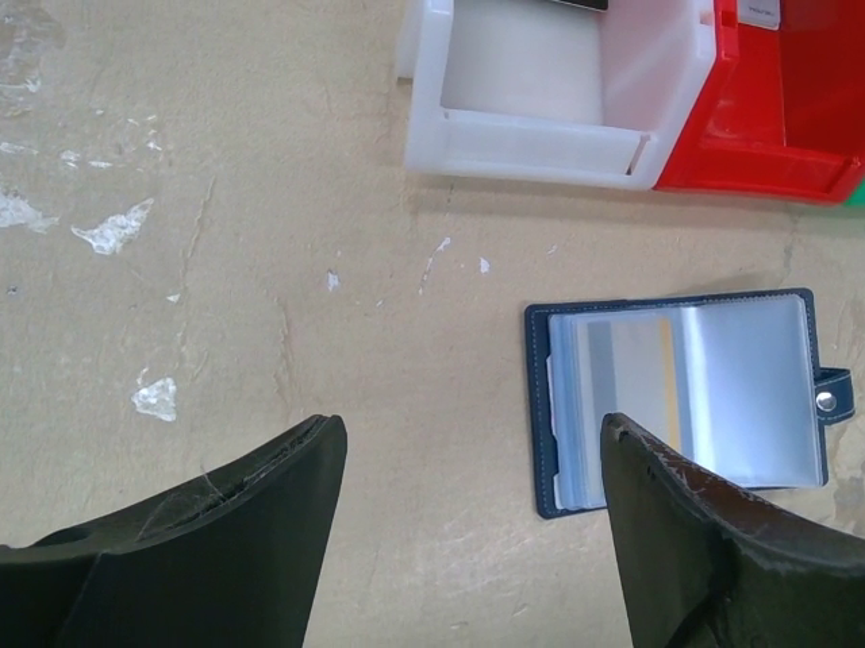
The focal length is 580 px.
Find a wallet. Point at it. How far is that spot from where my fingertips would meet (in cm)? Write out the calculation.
Where the fingertips would meet: at (470, 428), depth ~ 14.8 cm
Wallet: at (696, 363), depth ~ 30.0 cm
Ahead = object depth - fingertip depth = 30.0 - 14.8 = 15.2 cm
Right of the fingertips ~ 10.9 cm
Down from the fingertips ~ -0.7 cm
Total distance = sqrt(ahead**2 + right**2 + down**2) = sqrt(15.2**2 + 10.9**2 + (-0.7)**2) = 18.7 cm
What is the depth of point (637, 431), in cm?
12.7
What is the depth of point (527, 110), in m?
0.29
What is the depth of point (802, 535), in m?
0.07
